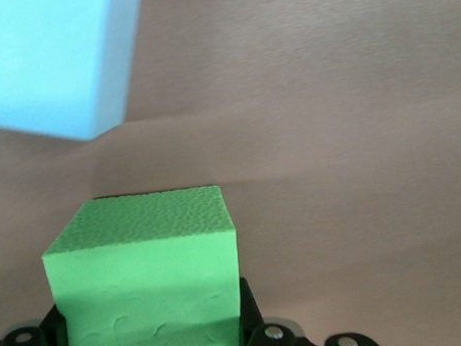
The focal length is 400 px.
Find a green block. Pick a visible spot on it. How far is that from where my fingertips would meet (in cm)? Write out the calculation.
Where the fingertips would meet: at (158, 295), depth: about 16.4 cm
Green block: at (143, 269), depth: about 12.2 cm
Forward = object depth - fingertip depth = 12.2 - 16.4 = -4.2 cm
Right of the fingertips: about -0.2 cm
Down from the fingertips: about -2.3 cm
Total distance = sqrt(forward^2 + right^2 + down^2) = sqrt((-4.2)^2 + (-0.2)^2 + (-2.3)^2) = 4.8 cm
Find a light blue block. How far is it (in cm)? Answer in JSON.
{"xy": [17, 2], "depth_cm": 10.9}
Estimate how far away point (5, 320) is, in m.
0.188
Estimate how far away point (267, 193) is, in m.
0.179
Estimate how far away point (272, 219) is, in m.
0.181
